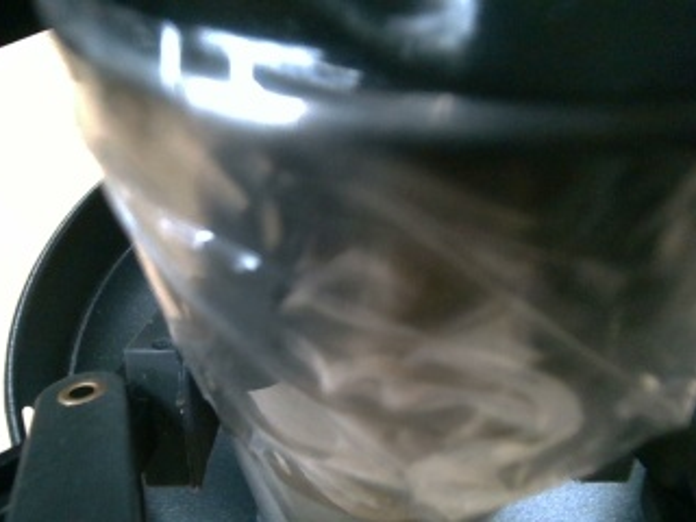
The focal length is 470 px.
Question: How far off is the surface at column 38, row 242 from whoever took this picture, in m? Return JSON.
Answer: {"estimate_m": 0.237}

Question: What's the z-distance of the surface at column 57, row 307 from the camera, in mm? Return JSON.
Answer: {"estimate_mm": 196}

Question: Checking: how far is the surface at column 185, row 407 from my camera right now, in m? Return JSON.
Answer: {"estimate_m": 0.071}

